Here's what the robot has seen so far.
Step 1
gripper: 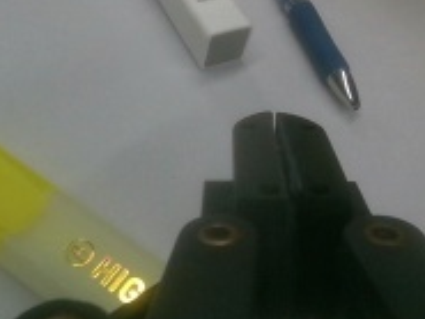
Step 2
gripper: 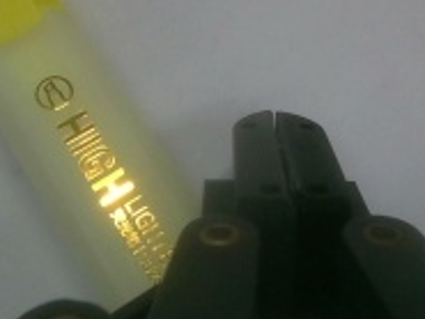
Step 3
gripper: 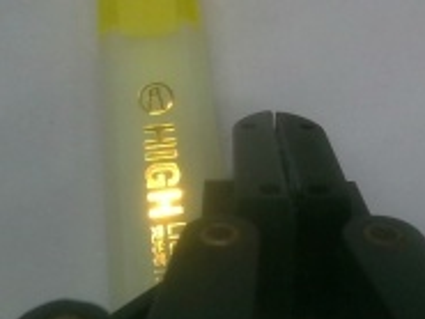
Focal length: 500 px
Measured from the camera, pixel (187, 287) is 6.1 centimetres away.
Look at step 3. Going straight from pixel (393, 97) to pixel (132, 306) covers 8.7 centimetres.
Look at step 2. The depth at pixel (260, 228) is 7.5 centimetres.
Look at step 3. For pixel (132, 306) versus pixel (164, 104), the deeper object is pixel (164, 104).
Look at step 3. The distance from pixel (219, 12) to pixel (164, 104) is 3.3 centimetres.
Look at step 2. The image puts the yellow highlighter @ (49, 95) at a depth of 10.5 centimetres.
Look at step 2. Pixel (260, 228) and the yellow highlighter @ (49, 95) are 5.6 centimetres apart.
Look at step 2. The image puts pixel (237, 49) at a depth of 12.1 centimetres.
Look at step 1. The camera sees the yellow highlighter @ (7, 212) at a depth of 13.1 centimetres.
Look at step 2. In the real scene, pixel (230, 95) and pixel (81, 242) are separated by 4.7 centimetres, point to point.
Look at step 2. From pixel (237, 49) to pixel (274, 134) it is 3.7 centimetres.
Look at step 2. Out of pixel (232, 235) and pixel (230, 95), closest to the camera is pixel (232, 235).
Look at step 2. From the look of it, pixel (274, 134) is 9.1 centimetres from the camera.
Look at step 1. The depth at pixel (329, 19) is 21.7 centimetres.
